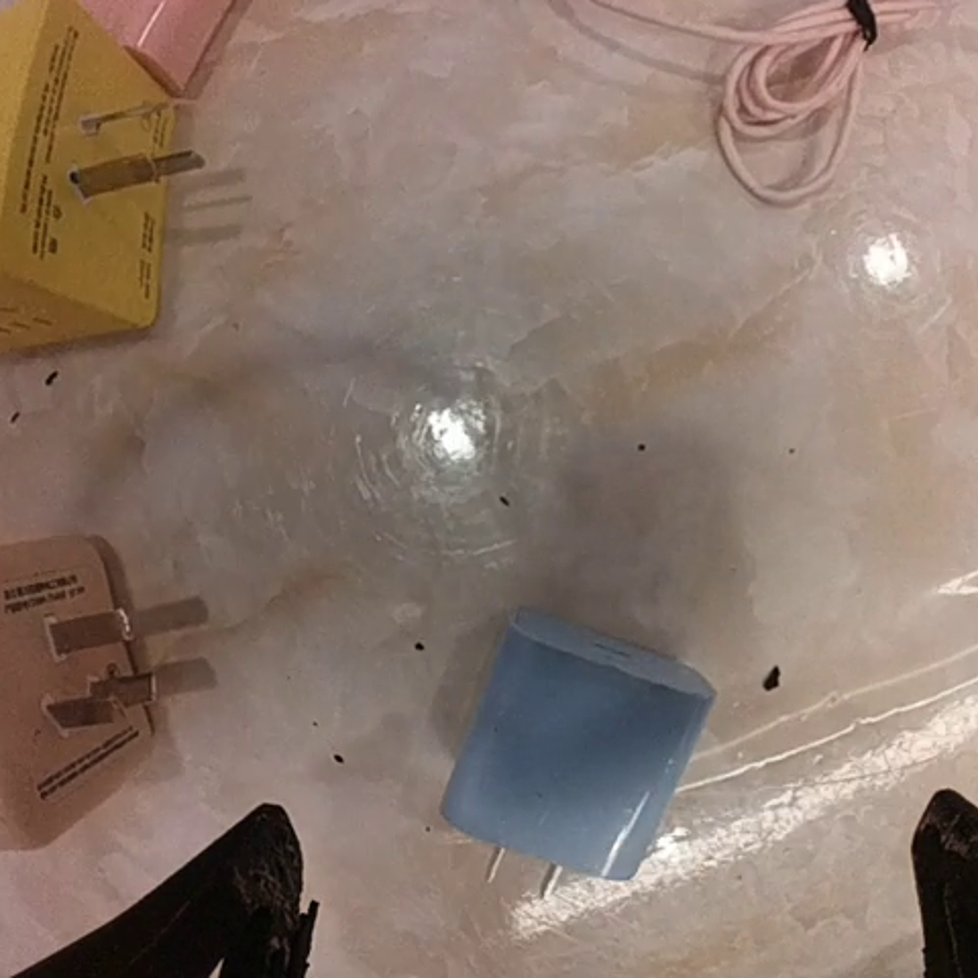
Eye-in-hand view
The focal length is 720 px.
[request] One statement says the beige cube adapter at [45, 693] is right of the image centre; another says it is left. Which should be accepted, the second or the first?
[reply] the second
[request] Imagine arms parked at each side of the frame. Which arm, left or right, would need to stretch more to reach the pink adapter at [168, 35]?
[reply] right
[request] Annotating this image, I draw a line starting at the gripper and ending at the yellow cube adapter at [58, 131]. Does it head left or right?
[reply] left
